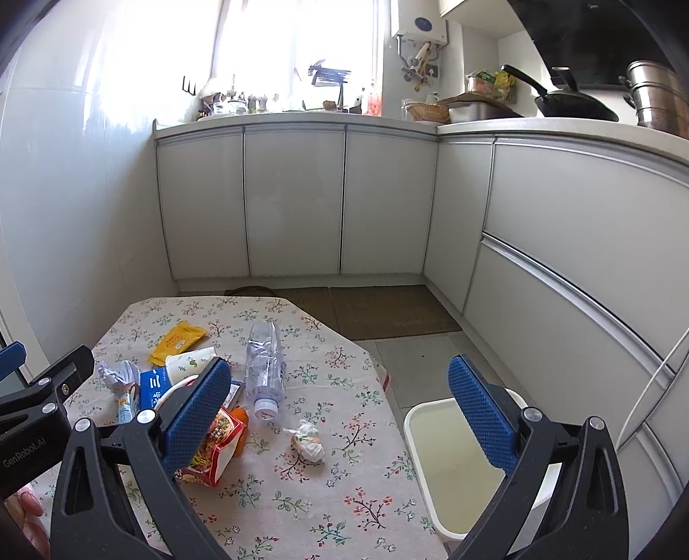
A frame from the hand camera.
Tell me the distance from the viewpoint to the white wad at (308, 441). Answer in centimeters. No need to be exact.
28 centimetres
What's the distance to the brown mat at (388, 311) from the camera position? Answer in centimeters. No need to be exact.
108 centimetres
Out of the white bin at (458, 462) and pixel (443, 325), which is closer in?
the white bin at (458, 462)
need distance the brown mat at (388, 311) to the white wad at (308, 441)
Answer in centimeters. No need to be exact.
84 centimetres
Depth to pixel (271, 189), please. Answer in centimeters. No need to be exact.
98 centimetres
